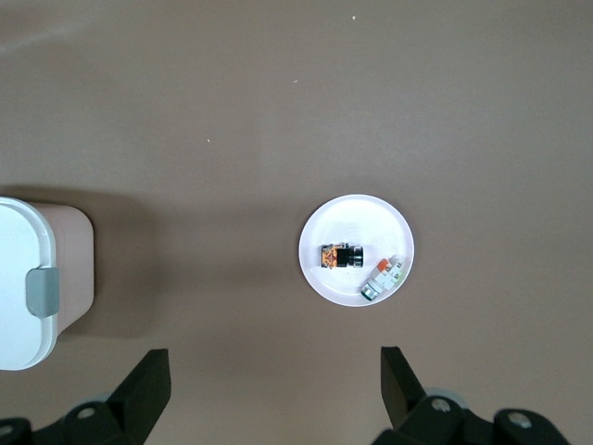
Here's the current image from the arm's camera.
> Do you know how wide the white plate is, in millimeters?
185
